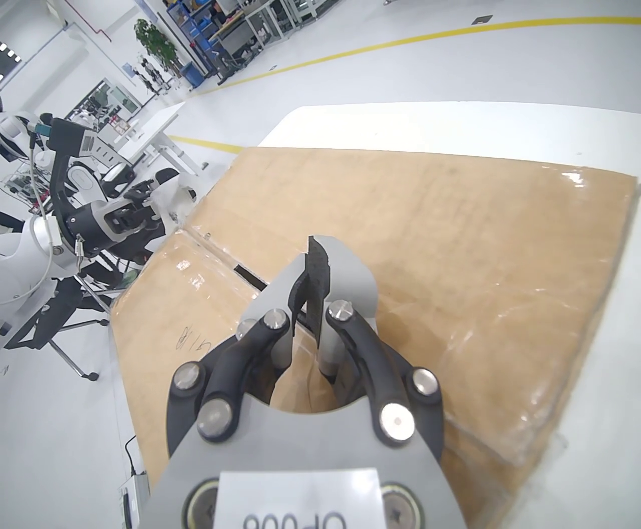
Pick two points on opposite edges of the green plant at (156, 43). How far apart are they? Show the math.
Actual size ≈ 109.0 cm
Endpoints: (136, 23), (179, 67)
Size in pixels = √((179 − 136)² + (67 − 23)²) = 62 px
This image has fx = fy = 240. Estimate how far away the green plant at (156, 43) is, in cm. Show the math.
Distance from the camera = focal length × actual size / size in pixels = 240 × 109.0 / 62 = 421.9 cm
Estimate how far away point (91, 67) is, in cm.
447.5
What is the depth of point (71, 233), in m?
0.26
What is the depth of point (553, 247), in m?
0.09
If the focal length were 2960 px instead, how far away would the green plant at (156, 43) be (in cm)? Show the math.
Distance from the camera = focal length × actual size / size in pixels = 2960 × 109.0 / 62 = 5203.9 cm
